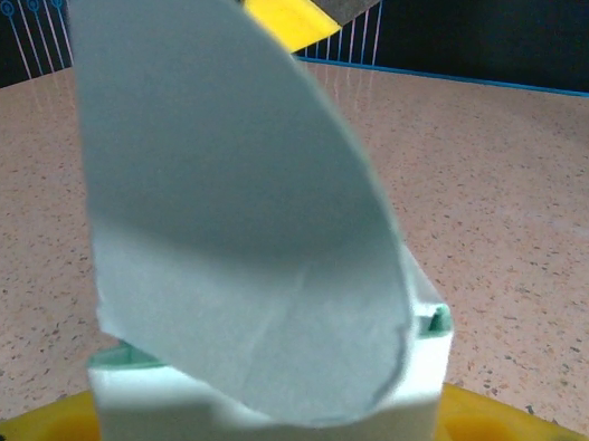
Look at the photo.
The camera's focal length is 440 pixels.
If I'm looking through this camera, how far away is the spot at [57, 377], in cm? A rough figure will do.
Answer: 19 cm
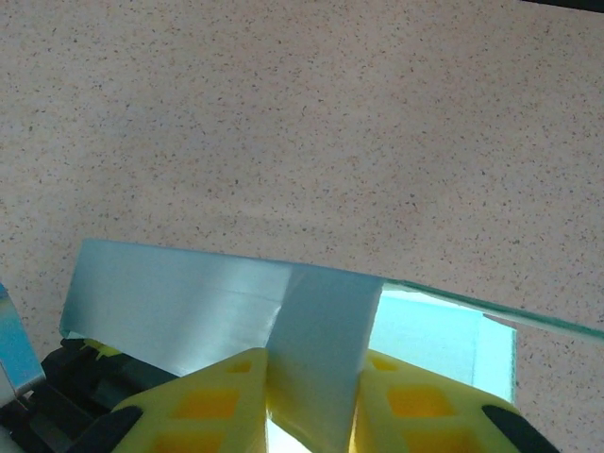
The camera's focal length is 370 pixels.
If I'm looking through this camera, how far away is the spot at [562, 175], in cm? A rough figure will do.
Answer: 37 cm
